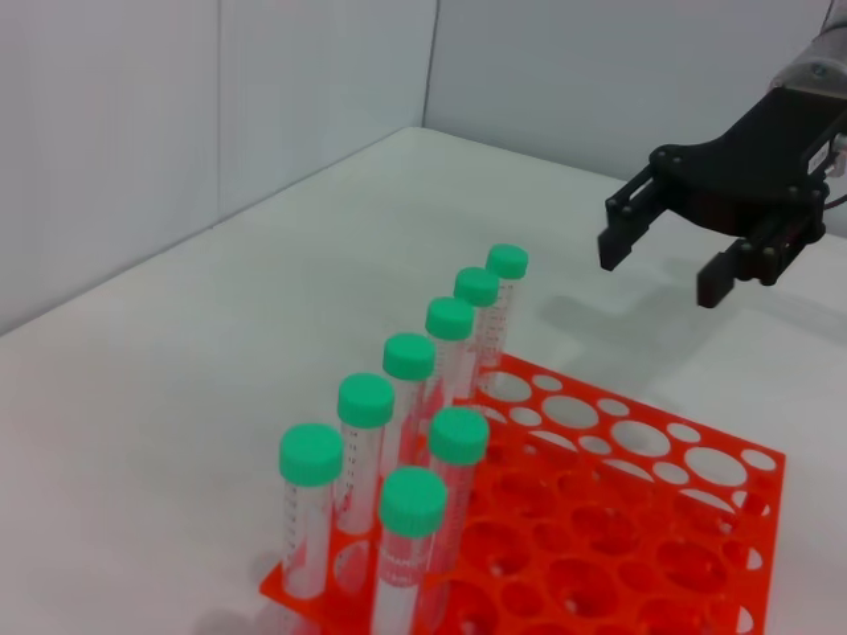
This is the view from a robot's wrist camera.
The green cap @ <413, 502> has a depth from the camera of 25 centimeters.
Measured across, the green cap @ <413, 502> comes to 2 centimeters.
